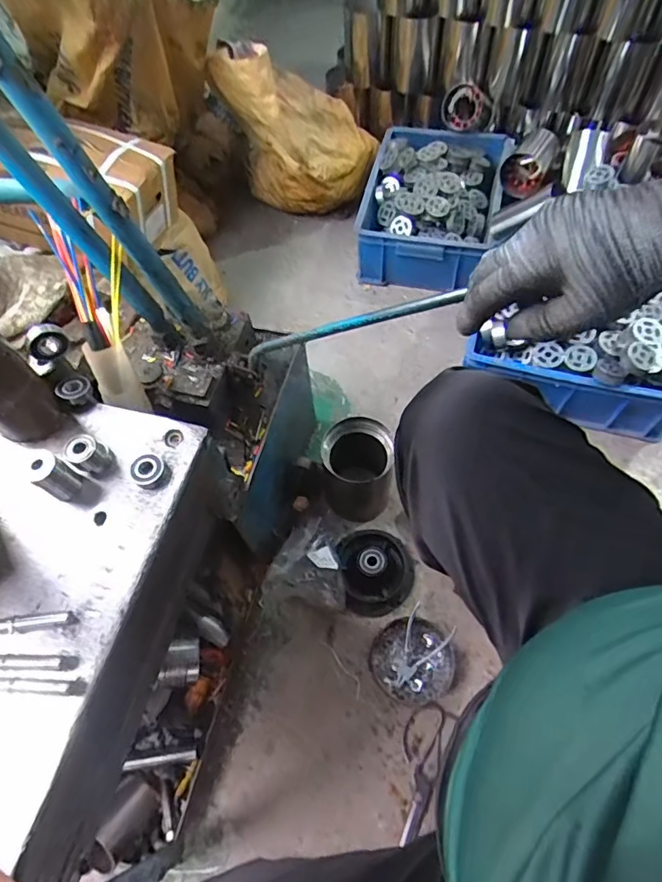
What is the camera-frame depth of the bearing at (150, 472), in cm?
50.4
